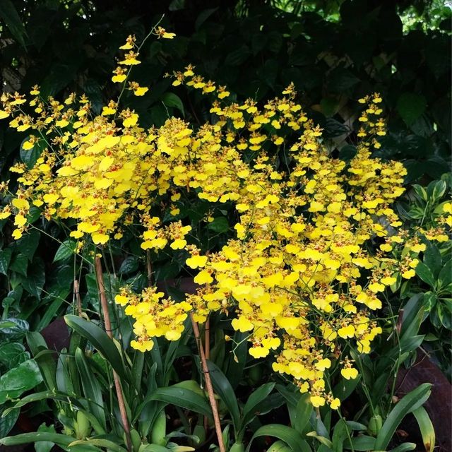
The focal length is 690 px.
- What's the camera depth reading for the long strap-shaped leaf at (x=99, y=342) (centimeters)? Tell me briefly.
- About 164 cm.
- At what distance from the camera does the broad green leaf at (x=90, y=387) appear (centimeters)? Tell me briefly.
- Roughly 182 cm from the viewpoint.
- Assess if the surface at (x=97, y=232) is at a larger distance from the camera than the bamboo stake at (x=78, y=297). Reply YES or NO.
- NO
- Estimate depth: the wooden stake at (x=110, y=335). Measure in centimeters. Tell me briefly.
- About 171 cm from the camera.
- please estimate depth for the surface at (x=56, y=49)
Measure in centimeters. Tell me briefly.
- The surface at (x=56, y=49) sits about 231 cm away.
